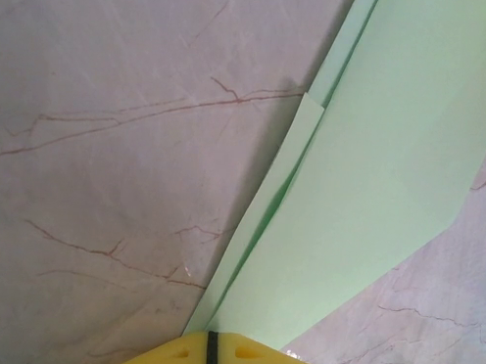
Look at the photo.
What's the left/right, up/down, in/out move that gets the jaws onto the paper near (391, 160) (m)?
0.053 m right, 0.036 m up and 0.039 m forward

